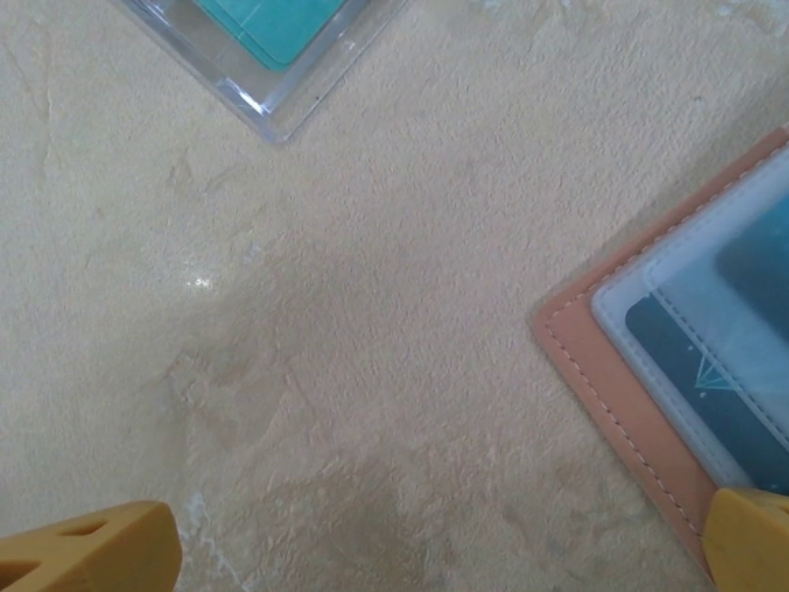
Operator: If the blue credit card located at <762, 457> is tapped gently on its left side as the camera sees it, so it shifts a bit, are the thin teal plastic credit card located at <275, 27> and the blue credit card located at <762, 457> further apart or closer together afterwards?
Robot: Further apart.
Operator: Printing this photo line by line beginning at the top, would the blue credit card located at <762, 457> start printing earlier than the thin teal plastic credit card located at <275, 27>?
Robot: No.
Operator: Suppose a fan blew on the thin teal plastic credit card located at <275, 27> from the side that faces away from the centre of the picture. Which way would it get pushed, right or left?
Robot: Right.
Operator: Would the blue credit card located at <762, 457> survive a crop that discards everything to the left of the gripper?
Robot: Yes.
